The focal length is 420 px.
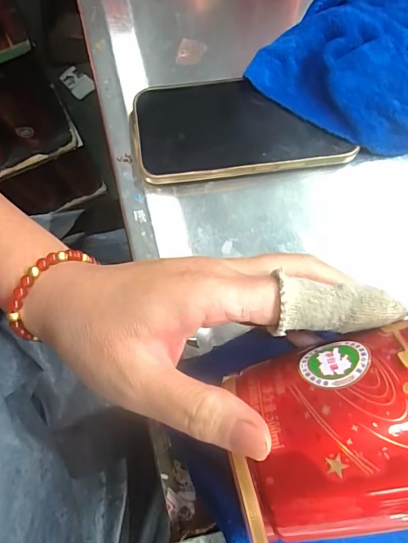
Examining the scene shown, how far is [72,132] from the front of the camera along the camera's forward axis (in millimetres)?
747

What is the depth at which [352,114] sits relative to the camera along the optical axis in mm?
297

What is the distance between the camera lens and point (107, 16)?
346 mm

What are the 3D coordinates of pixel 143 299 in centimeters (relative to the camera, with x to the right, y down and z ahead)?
(-2.5, 1.2, 17.2)

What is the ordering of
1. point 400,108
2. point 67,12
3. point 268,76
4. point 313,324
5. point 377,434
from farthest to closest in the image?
1. point 67,12
2. point 268,76
3. point 400,108
4. point 313,324
5. point 377,434

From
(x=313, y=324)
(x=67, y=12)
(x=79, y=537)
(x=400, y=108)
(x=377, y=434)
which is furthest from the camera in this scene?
(x=67, y=12)

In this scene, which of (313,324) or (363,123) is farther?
(363,123)

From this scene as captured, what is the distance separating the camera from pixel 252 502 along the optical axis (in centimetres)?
15.4

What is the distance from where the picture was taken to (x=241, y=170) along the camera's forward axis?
0.305m

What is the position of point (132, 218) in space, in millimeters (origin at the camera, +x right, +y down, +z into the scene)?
(-51, -37, 300)

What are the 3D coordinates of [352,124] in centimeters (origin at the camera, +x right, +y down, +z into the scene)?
(10.4, -10.2, 29.9)

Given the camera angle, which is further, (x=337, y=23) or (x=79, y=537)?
(x=337, y=23)

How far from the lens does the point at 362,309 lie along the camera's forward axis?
174 millimetres

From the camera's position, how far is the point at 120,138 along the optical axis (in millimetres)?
316

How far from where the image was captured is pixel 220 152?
305 mm

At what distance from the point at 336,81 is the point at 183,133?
0.111 meters

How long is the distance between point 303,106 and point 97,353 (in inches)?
9.43

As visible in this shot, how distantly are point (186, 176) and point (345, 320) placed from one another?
0.554 feet

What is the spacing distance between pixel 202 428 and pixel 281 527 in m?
0.059

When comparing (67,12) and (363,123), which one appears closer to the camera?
(363,123)

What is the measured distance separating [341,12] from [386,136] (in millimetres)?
89

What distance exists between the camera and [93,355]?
0.568ft

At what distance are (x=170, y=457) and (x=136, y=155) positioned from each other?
0.210 meters
